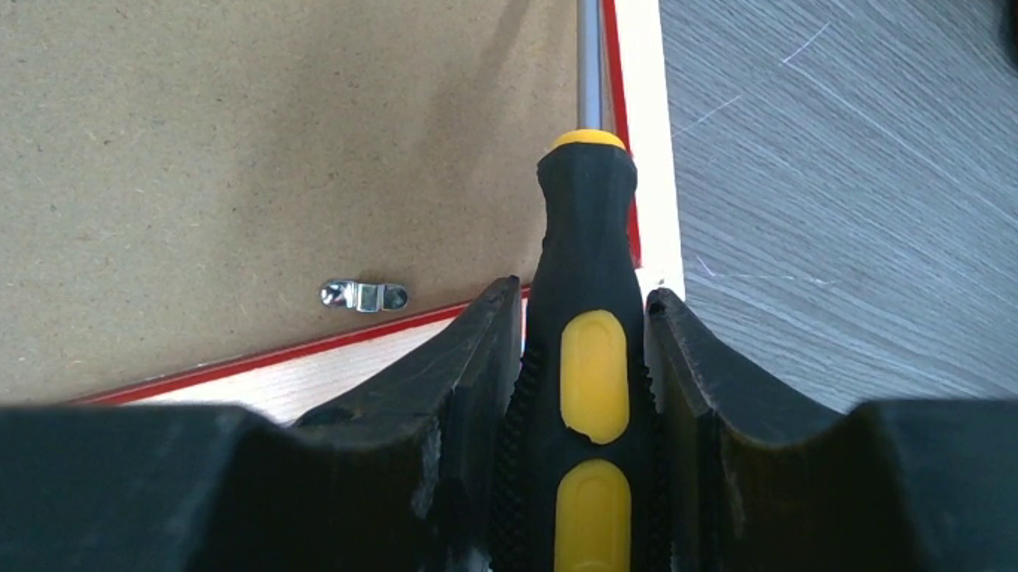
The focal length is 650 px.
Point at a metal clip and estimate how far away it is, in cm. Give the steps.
Position in the image: (369, 297)
Opposite edges: (320, 292), (407, 301)
Size in pixels = sqrt((407 - 320)**2 + (301 - 292)**2) = 87 px
Actual size ~ 2.4 cm
Distance from the camera = focal length * actual size / size in pixels = 650 * 2.4 / 87 = 17.9 cm
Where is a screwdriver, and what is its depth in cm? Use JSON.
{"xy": [578, 513], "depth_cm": 9.8}
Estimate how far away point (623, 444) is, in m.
0.105
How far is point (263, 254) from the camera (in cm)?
16.7
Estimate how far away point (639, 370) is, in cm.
11.7
